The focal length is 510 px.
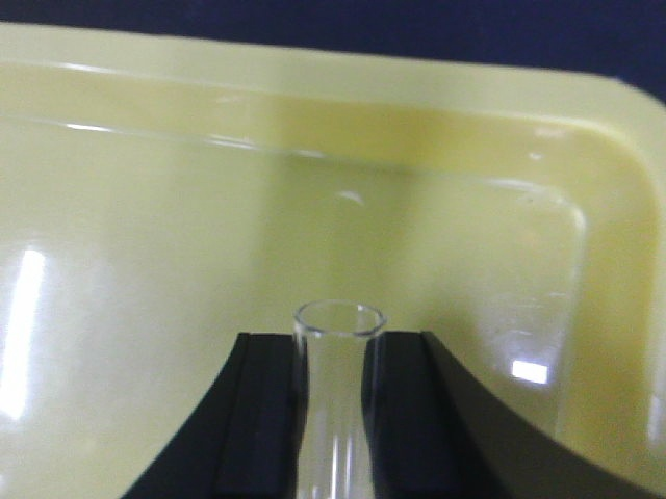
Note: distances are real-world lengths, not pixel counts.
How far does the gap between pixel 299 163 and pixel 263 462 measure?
118 millimetres

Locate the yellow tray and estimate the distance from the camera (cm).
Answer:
[583,311], 15.0 cm

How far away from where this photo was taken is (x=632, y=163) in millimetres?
130

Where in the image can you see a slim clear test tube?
[336, 360]

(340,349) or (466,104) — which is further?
(466,104)

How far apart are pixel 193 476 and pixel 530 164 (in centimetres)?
12.4

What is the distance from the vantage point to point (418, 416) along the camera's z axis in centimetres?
8.9

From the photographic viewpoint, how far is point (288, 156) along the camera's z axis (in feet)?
0.588

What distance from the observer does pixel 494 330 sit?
0.160 metres

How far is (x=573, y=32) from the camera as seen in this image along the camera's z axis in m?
0.168

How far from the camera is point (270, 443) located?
8.0 centimetres

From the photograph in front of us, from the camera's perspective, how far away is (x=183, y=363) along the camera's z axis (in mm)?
180

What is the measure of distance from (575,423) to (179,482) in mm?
117

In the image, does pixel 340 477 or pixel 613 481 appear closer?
pixel 613 481

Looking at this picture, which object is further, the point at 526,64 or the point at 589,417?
the point at 526,64

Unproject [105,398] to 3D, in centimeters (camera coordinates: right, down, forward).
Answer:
(-8.1, 5.9, 18.4)

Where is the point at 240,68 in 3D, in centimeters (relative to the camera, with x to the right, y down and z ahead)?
(-2.8, -4.9, 15.3)

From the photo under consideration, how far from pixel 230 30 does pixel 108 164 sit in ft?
0.224

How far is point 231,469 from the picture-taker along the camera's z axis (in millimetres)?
75
